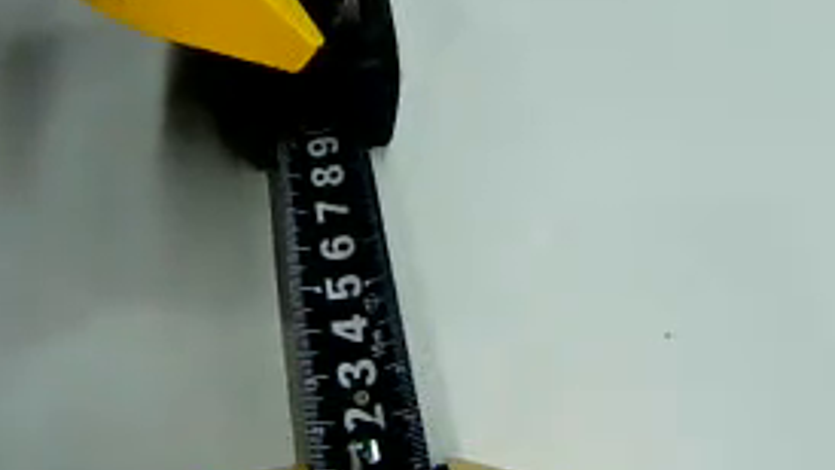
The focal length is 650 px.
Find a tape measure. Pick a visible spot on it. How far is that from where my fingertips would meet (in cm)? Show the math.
Where the fingertips would meet: pixel (378, 458), depth ≈ 12.5 cm
Tape measure: pixel (358, 419), depth ≈ 12.0 cm
Ahead = object depth - fingertip depth = 12.0 - 12.5 = -0.5 cm
Right of the fingertips ≈ -0.4 cm
Down from the fingertips ≈ -1.1 cm
Total distance = sqrt(ahead^2 + right^2 + down^2) = sqrt((-0.5)^2 + (-0.4)^2 + (-1.1)^2) = 1.3 cm
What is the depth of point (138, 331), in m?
0.15
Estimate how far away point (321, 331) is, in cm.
13.1
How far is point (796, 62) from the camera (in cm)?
17.7
